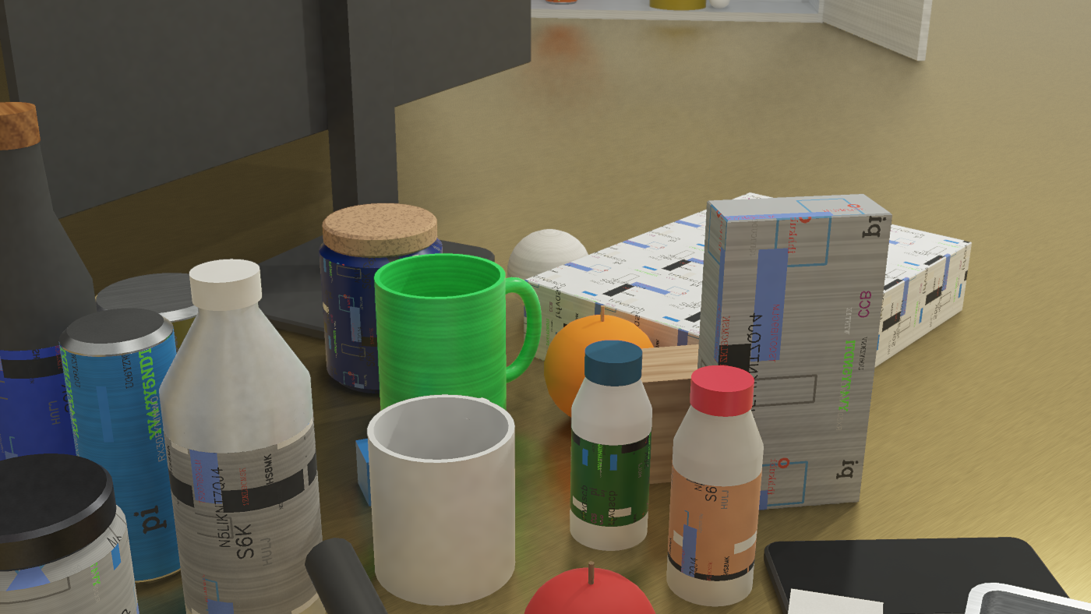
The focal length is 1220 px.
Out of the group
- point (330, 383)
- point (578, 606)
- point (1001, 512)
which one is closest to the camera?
point (578, 606)

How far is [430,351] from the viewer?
718mm

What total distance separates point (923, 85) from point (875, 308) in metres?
1.265

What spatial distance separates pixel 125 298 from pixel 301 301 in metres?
0.273

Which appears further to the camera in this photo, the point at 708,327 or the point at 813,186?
the point at 813,186

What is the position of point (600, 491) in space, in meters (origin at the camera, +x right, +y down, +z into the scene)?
(0.029, 0.097, 0.640)

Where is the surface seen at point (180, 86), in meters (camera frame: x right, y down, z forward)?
(-0.241, -0.146, 0.805)

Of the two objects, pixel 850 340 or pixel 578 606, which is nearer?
pixel 578 606

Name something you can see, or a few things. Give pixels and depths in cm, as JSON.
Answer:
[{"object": "monitor", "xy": [243, 96], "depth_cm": 86.1}, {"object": "phone", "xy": [906, 570], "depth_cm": 62.3}]

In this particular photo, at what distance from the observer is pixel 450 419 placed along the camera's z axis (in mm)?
647

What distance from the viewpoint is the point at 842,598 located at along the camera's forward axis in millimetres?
519

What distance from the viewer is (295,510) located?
0.557 metres

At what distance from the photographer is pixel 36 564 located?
1.436 ft

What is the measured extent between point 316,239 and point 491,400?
412 millimetres

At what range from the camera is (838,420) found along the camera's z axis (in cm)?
67.8

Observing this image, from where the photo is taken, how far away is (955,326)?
0.947 metres

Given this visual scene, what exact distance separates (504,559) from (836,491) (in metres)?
0.203

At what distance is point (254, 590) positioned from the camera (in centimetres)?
55.8
